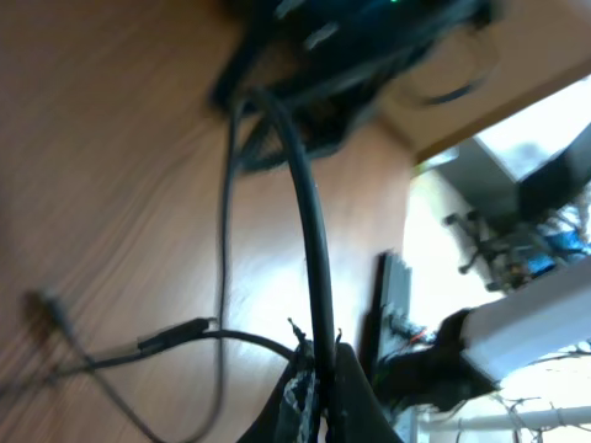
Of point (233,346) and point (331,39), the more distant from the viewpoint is point (233,346).
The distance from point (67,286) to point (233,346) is 16 cm.
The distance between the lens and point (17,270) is 33 cm.
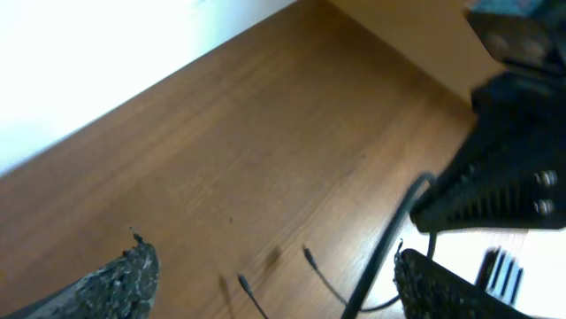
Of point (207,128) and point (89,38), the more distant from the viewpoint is point (207,128).
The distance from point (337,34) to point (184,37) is 43 cm.
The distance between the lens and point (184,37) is 57 cm.
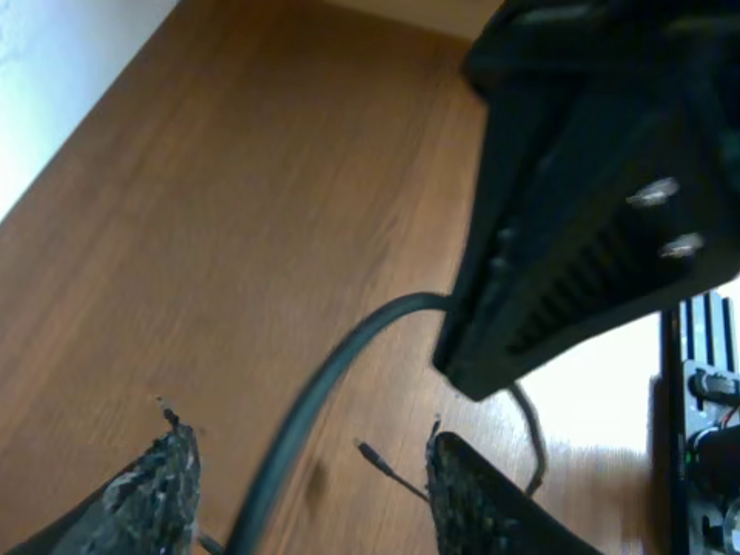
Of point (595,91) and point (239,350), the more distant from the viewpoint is point (239,350).
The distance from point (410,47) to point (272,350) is 53 cm.
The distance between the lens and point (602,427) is 52 cm.
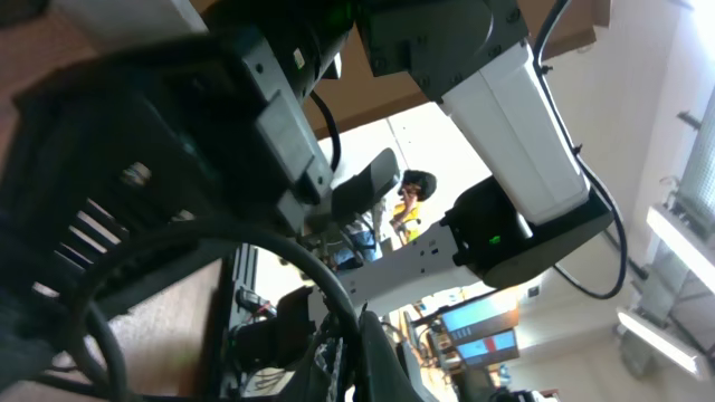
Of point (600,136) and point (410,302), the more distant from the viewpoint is point (600,136).
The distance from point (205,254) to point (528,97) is 20 cm.
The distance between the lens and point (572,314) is 441 cm.
